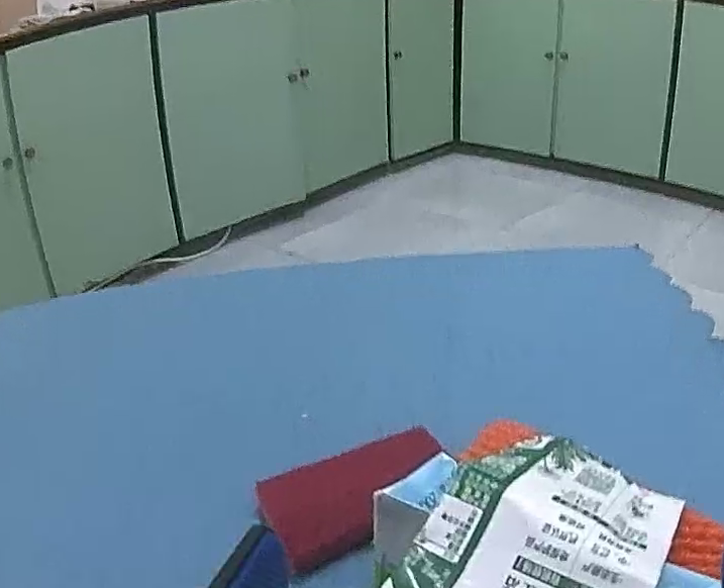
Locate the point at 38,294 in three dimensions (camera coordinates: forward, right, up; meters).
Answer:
(1.517, -0.881, 0.025)

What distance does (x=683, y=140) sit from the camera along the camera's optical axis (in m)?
1.95

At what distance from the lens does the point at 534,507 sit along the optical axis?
0.17m

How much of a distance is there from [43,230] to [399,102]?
1.41 m

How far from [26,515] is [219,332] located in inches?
6.81

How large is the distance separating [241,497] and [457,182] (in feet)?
7.00

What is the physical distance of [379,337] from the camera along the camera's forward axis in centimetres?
36.9

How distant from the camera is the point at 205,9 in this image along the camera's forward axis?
1625mm

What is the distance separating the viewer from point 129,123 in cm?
158.4

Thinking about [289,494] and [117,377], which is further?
[117,377]

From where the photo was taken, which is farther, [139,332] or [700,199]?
[700,199]

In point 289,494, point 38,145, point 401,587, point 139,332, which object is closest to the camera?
point 401,587

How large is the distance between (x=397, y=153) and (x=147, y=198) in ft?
3.51

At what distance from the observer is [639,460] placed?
0.25 meters

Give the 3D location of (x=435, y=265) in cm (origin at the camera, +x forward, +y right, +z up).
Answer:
(44.8, 5.3, 2.1)

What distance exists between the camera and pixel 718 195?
192.5 cm

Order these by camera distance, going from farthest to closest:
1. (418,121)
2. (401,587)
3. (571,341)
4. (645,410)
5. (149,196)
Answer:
(418,121) → (149,196) → (571,341) → (645,410) → (401,587)

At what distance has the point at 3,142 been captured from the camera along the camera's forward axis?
133.0cm

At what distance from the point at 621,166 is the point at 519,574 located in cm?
229.0

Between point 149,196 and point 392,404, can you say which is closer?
point 392,404

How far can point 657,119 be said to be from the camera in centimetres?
199.4

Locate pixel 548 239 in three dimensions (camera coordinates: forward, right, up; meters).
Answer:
(1.769, 0.543, 0.166)

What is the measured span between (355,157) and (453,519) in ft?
7.05
